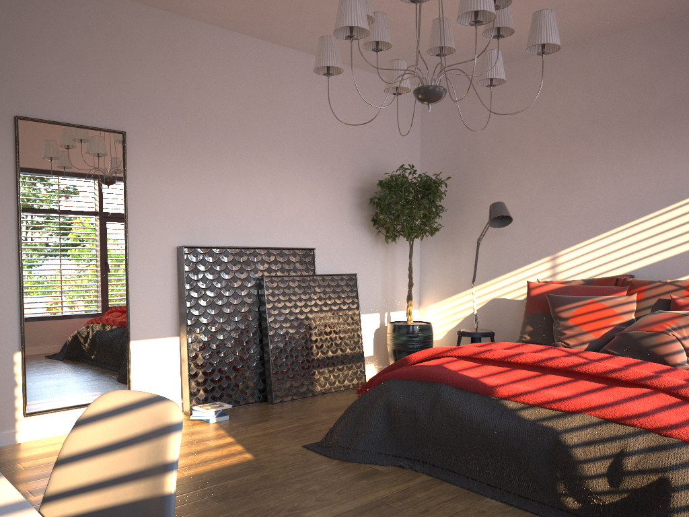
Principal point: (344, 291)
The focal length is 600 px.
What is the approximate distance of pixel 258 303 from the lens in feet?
15.6

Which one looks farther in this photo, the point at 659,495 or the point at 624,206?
the point at 624,206

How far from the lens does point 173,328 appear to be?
4.40 m

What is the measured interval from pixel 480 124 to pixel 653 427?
3828mm

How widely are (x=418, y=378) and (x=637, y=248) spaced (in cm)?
237

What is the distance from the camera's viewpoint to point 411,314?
5.61 m

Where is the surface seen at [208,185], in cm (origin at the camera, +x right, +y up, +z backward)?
(-104, 81, -454)

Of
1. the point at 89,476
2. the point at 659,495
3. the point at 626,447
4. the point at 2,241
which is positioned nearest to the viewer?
the point at 89,476

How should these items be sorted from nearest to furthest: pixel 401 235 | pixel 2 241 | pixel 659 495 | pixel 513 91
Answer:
pixel 659 495 → pixel 2 241 → pixel 513 91 → pixel 401 235

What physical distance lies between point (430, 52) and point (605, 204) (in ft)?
7.29

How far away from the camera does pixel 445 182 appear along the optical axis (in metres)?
5.96

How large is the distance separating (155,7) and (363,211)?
245 centimetres

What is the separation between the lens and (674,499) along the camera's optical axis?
221 centimetres

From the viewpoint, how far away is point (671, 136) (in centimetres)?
441

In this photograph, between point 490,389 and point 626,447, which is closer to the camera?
point 626,447

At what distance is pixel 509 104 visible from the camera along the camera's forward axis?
5.39m

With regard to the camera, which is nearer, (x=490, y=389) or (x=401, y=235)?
(x=490, y=389)

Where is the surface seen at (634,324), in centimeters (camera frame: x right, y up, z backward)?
(185, -21, -379)

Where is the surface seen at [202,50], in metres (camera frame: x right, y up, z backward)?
(-1.07, 1.81, -4.46)

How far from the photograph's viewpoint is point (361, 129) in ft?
18.4

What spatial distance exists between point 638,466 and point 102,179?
3.54 meters

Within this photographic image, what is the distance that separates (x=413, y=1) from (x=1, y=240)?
2.76 meters

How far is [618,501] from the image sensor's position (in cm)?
243
